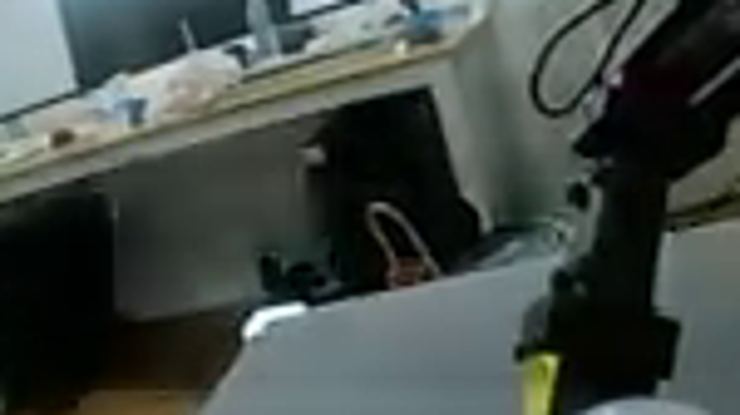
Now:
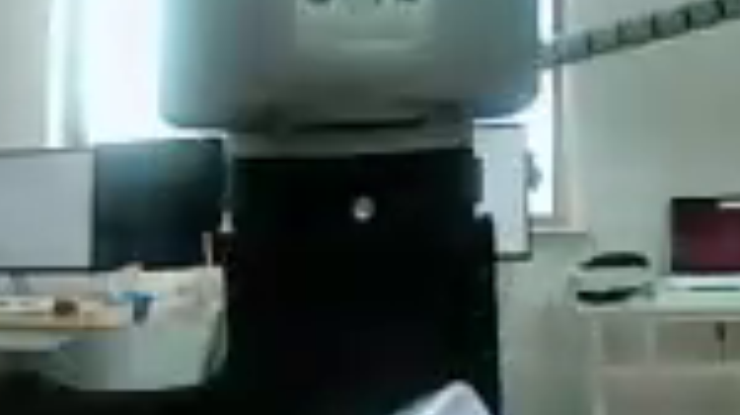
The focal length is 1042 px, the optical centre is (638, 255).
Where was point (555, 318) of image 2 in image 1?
[549, 11]
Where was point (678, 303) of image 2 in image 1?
out of view
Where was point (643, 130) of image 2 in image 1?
out of view
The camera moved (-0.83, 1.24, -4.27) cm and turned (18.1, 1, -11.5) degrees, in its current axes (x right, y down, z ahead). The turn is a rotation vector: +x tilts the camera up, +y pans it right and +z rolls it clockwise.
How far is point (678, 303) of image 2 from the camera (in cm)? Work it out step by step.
In image 1: out of view, so can't triangulate
Estimated depth ≈ 224.5 cm
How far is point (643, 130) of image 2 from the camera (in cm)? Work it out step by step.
In image 1: out of view, so can't triangulate
Estimated depth ≈ 282.3 cm
